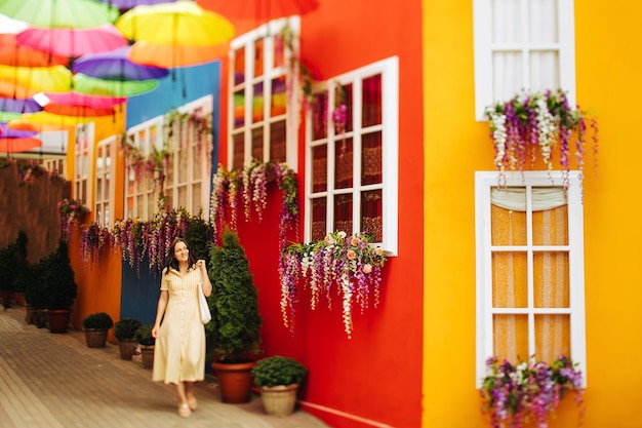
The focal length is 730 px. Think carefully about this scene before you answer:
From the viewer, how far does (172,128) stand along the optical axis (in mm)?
10633

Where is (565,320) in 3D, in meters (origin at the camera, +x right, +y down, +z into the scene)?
(2.08, 0.91, 6.22)

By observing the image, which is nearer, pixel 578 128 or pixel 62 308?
pixel 578 128

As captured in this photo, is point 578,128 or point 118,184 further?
point 118,184

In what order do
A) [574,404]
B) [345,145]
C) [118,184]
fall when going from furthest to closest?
[118,184] → [345,145] → [574,404]

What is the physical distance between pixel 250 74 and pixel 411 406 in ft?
14.7

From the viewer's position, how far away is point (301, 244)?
7258 millimetres

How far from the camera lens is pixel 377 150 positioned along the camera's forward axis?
22.7 feet

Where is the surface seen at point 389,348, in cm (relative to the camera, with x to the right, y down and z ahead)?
(62, 122, 665)

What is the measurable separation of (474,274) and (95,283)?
30.3 feet

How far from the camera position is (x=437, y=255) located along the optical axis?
638cm

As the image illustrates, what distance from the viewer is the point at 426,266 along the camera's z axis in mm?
6379

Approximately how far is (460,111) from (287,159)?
2.33m

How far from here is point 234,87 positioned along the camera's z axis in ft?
30.0

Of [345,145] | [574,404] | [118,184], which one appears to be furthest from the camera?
[118,184]

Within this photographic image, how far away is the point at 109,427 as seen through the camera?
6891mm

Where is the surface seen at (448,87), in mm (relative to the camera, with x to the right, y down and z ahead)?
(1125, -1111, 6449)

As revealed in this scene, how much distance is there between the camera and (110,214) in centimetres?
1283

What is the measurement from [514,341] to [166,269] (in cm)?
355

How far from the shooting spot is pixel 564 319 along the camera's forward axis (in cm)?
622

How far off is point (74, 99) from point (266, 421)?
22.0ft

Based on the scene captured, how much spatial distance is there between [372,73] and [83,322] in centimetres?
736

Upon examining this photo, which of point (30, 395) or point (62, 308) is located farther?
point (62, 308)
